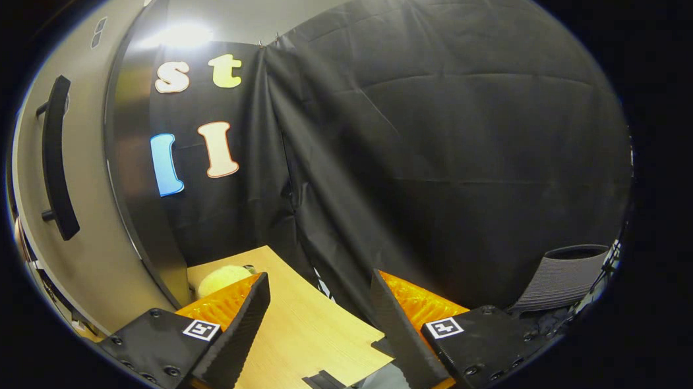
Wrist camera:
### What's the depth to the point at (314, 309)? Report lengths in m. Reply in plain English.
The range from the camera to the point at (314, 309) is 0.510 metres.

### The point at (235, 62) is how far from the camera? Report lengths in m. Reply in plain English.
From the lens, the point at (235, 62) is about 0.881 metres away.

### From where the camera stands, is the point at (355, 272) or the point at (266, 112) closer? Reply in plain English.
From the camera's viewpoint, the closer of the point at (355, 272) and the point at (266, 112) is the point at (355, 272).

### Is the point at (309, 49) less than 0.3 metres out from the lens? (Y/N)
N

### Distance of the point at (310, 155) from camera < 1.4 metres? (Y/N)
Y

